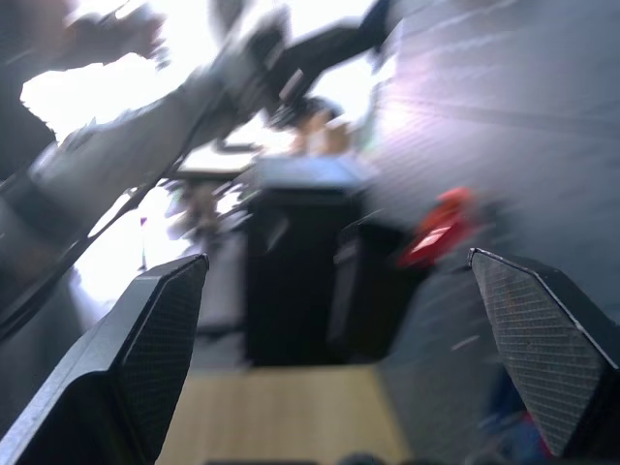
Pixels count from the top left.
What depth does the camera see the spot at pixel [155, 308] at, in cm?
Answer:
That's 7.2 centimetres.
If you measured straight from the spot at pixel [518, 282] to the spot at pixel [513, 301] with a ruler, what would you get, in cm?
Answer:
Just about 0.5 centimetres.
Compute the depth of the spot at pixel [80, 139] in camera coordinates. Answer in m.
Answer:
0.282 metres from the camera.
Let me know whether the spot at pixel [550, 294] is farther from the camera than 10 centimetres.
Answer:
Nope
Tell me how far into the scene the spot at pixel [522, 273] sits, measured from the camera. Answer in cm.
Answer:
Roughly 8.3 centimetres.
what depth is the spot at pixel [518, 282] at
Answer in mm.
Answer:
It's roughly 84 millimetres from the lens.
